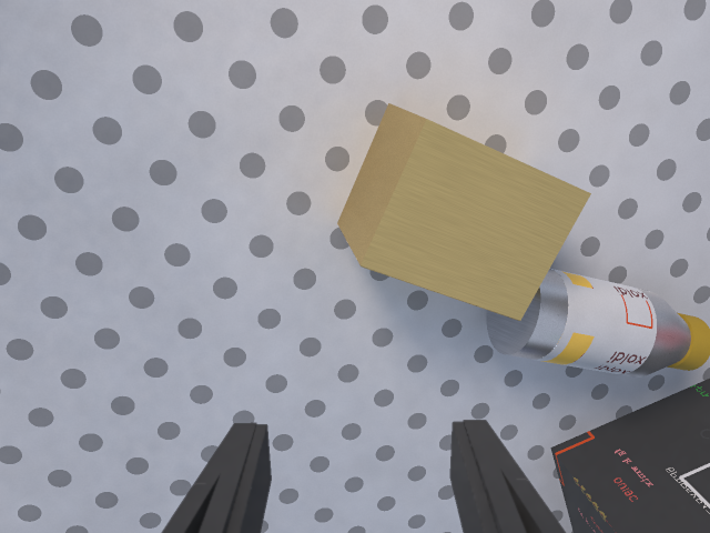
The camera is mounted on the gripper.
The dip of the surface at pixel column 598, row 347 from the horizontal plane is 6 deg.
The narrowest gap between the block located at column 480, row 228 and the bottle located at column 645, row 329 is 1.3 centimetres.
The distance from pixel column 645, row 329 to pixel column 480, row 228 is 11.3 centimetres.
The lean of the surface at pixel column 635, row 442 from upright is 0 deg.
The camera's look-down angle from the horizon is 65 deg.
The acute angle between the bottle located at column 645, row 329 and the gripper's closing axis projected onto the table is 17 deg.
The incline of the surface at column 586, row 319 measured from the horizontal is 24 deg.
